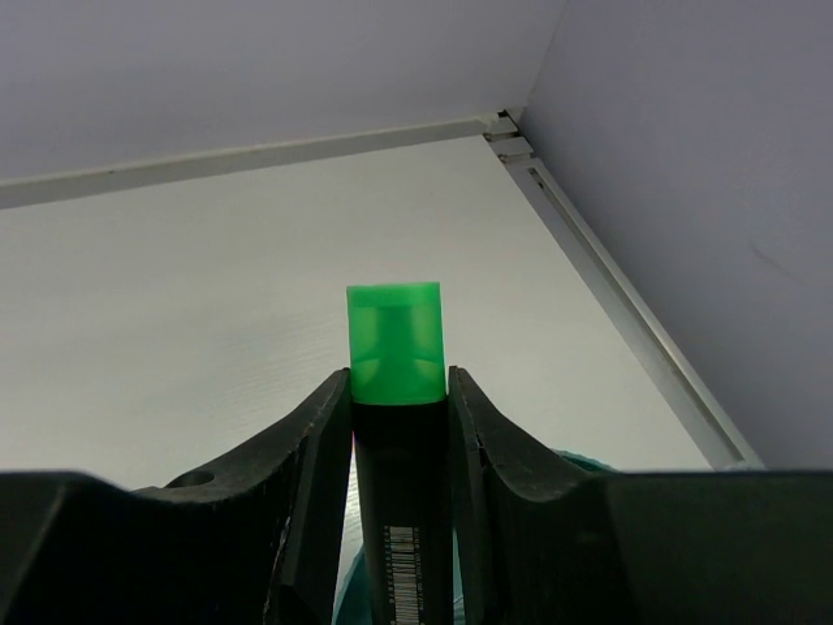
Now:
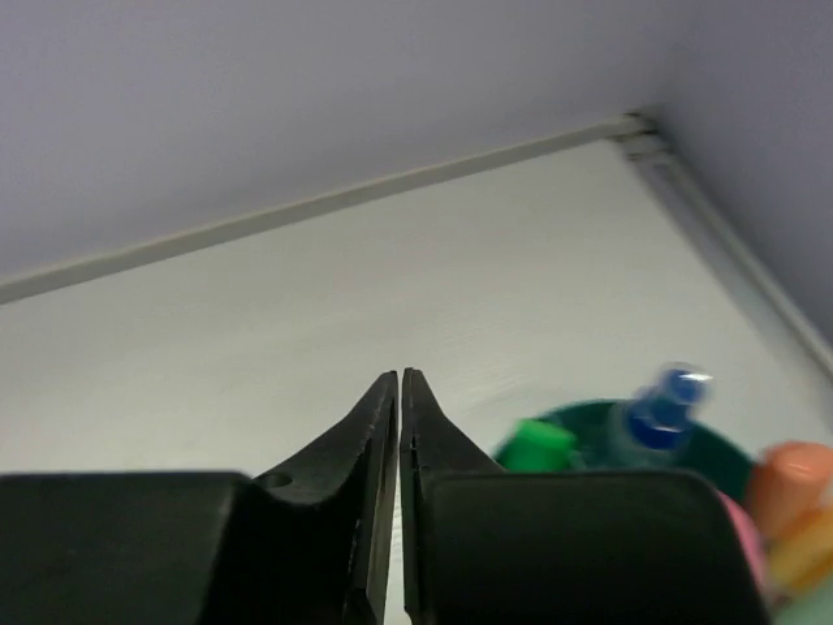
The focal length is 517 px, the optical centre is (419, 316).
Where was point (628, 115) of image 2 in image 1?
[495, 114]
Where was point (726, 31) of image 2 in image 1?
[603, 36]
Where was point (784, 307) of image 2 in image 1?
[652, 325]
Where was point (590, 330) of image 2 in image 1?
[470, 350]
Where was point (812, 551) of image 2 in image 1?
out of view
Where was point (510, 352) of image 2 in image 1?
hidden
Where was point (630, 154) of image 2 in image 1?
[500, 155]
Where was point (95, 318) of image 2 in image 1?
out of view
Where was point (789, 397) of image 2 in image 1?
[669, 422]
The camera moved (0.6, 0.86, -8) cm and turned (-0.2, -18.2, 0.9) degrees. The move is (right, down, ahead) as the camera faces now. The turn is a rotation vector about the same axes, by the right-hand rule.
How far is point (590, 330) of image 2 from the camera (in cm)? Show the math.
In image 1: (470, 350)
Lens distortion: small
Without the rotation = (470, 350) rotated by (0.2, 18.2, -0.9) degrees = (648, 349)
Parallax in x = 648 - 590 = 58 px
Pixels from centre = 648 - 419 = 229 px
Depth = (focal length · move right - pixels from centre · move ahead) / parallax = (517 · 0.6 - 229 · (-8)) / 58 = (310.2 - (-1832)) / 58 = 2142.2 / 58 = 36.9 cm
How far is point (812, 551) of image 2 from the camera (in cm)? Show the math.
In image 1: out of view, so can't triangulate
Depth ≈ 18.2 cm
